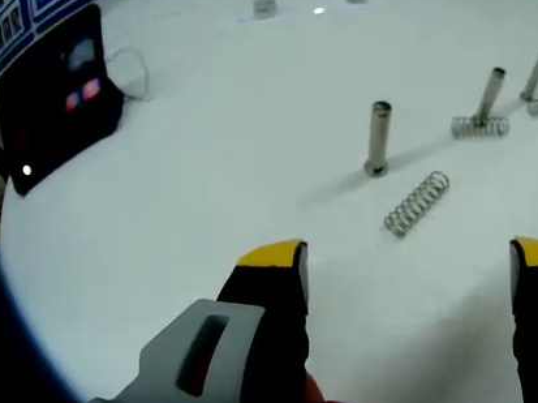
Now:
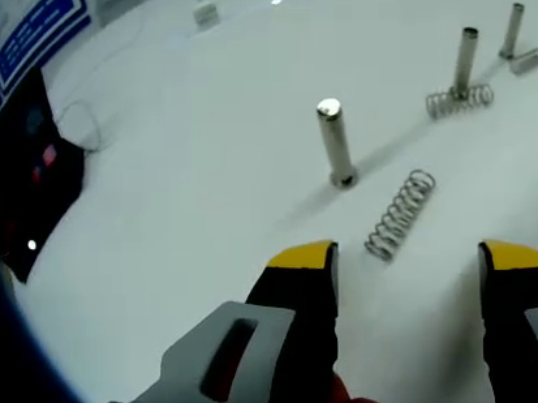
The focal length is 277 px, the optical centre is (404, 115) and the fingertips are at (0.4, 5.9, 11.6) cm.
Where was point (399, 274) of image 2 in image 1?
[407, 250]
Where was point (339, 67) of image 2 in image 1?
[381, 78]
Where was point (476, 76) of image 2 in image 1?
[497, 109]
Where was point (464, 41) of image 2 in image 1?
[492, 78]
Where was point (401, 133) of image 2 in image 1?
[427, 143]
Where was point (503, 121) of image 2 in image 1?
[515, 151]
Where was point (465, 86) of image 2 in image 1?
[486, 116]
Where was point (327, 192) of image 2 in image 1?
[358, 177]
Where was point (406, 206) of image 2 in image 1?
[422, 197]
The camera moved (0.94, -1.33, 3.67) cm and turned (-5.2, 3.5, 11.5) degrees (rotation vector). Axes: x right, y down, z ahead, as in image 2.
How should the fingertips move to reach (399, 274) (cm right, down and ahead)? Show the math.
Match in image 1: (407, 250)
Lens distortion: too large to triangulate
Estimated depth ≈ 12.2 cm
Right of the camera ≈ -0.2 cm
Down from the camera ≈ 8.0 cm
Offset = (right, down, depth) - fingertips = (-0.2, 8.0, 12.2) - (0.4, 5.9, 11.6) = (-0.6, 2.1, 0.6) cm
Between the fingers? no
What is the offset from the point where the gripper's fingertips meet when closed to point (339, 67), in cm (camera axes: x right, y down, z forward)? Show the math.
Match in image 1: (381, 78)
Lens distortion: too large to triangulate
Estimated depth ≈ 24.3 cm
Right of the camera = (x - centre x) · depth / focal length = (339 - 404) · 24.3 / 277 = -5.7 cm
Down from the camera = (y - centre y) · depth / focal length = (67 - 115) · 24.3 / 277 = -4.2 cm
Offset = (right, down, depth) - fingertips = (-5.7, -4.2, 24.3) - (0.4, 5.9, 11.6) = (-6.1, -10.1, 12.7) cm
Between the fingers? no
